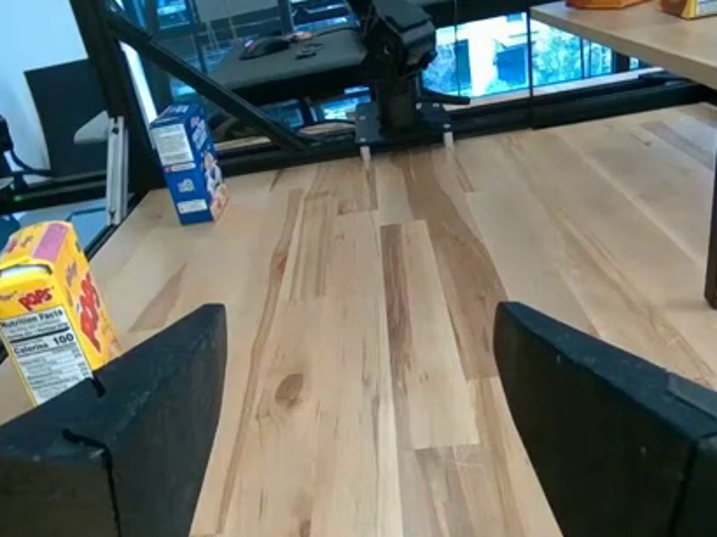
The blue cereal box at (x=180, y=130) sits 59.8 centimeters from the camera.
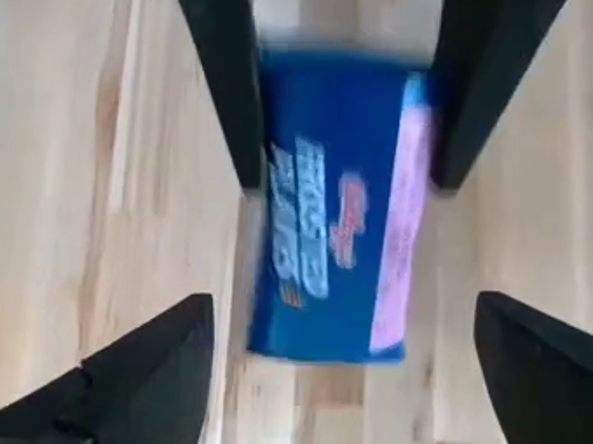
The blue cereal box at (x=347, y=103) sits 10.8 centimeters from the camera.
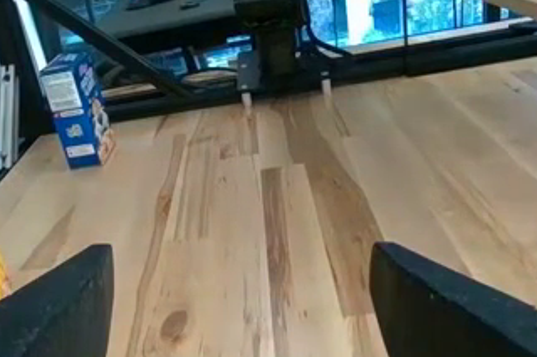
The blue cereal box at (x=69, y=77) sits 59.8 centimeters from the camera.
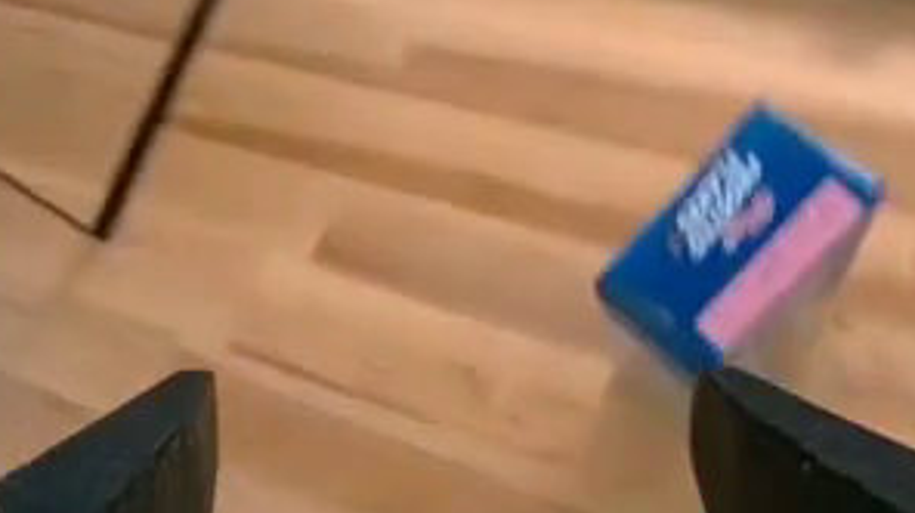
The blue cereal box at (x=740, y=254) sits 26.7 centimeters from the camera.
